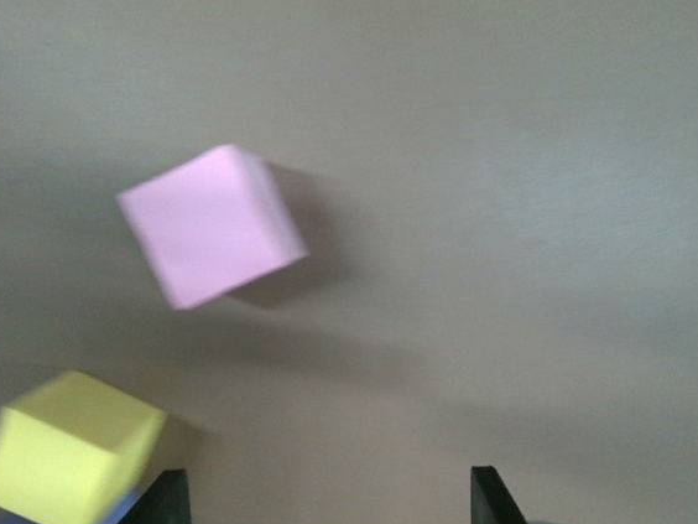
Is the loose pink block @ (212, 242) sitting left or right of the fingertips? Return JSON.
Answer: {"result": "left"}
Is the yellow block @ (69, 454) sitting left or right of the fingertips? Return JSON.
Answer: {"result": "left"}
Does pointing the jaws straight at the loose pink block @ (212, 242) require an upward or a downward shift in the gripper camera image? Return JSON.
Answer: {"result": "up"}
